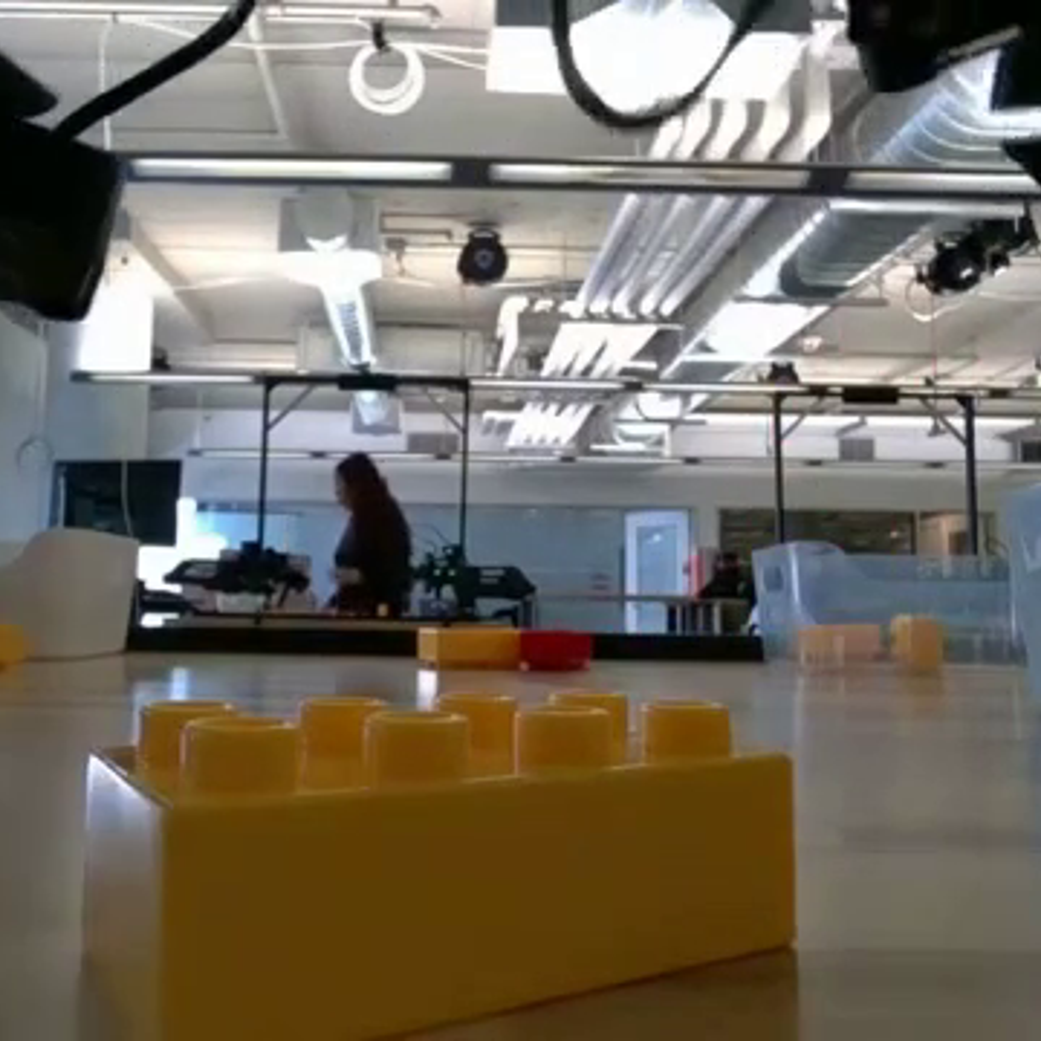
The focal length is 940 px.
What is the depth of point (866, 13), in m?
0.292
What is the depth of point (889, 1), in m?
0.287
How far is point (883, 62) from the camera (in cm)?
31.0
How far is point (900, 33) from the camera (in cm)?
28.8
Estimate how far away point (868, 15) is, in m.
0.292
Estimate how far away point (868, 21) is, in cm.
29.2
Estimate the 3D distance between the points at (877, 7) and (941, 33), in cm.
2.0
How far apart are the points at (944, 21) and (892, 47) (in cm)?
1.5
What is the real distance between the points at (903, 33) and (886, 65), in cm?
2.2
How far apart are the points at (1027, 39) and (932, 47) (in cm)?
7.5
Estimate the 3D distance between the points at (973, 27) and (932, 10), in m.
0.021
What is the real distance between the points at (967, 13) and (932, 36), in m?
0.010
